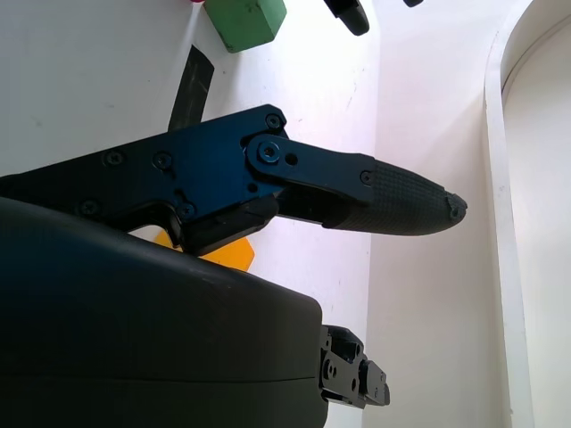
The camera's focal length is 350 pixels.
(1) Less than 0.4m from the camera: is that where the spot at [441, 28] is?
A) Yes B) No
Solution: B)
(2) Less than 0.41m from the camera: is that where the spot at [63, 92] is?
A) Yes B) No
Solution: A)
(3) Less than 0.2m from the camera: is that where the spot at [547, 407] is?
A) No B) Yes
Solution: A)
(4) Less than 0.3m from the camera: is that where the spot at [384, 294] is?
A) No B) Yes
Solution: A)
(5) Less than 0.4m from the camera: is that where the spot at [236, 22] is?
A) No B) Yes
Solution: B)
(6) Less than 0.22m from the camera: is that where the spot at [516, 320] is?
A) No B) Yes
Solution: A)
